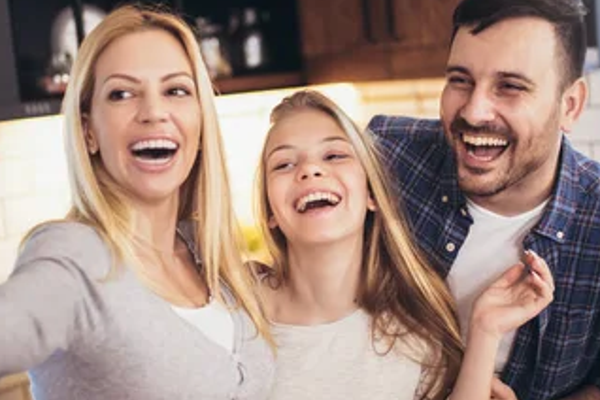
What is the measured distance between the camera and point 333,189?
1.51 m

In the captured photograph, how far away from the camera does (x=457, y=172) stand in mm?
1822

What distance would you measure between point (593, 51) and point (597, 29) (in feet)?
0.23

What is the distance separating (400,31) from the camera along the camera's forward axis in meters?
3.24

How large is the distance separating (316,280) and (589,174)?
576mm

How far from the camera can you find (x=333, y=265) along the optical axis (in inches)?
61.1

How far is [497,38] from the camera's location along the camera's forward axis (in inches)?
69.3

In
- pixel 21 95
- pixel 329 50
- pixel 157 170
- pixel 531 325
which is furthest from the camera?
pixel 329 50

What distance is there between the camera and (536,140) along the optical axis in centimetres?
175

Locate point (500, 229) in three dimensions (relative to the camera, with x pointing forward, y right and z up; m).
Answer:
(1.81, 0.36, -0.05)

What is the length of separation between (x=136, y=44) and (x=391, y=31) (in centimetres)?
194

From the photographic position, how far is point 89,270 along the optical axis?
1182mm

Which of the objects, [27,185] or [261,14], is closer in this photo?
[27,185]

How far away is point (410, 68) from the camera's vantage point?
3.24 metres

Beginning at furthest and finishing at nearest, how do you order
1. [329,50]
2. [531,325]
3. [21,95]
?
[329,50] → [21,95] → [531,325]

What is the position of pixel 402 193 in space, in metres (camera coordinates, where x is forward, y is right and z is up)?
(1.92, 0.20, 0.01)

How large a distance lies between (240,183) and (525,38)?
1.79 meters

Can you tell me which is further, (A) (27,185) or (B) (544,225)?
(A) (27,185)

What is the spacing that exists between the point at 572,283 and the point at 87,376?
0.88 meters

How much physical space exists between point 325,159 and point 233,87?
1.51 metres

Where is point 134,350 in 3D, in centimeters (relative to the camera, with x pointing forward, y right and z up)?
(122, -21, -19)

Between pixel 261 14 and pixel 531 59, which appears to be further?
pixel 261 14

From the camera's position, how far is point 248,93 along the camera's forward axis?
10.1 feet
